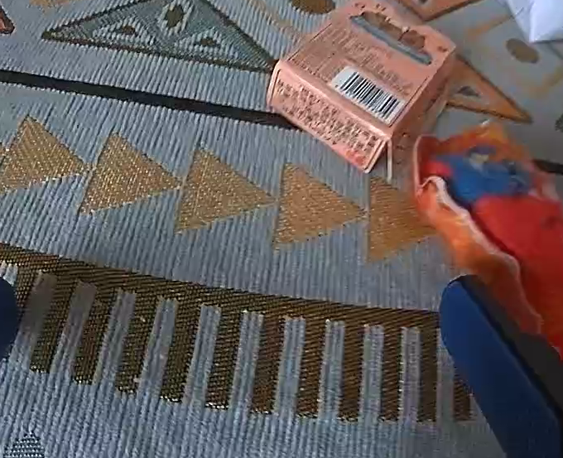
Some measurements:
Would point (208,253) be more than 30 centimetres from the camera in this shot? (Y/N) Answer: N
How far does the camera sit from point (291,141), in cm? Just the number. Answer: 15.5
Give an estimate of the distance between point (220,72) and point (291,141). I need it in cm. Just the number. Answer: 3.5
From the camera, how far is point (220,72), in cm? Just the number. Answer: 16.3
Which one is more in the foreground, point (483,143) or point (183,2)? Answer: point (483,143)
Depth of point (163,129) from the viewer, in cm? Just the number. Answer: 14.8
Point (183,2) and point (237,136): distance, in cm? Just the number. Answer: 6.6
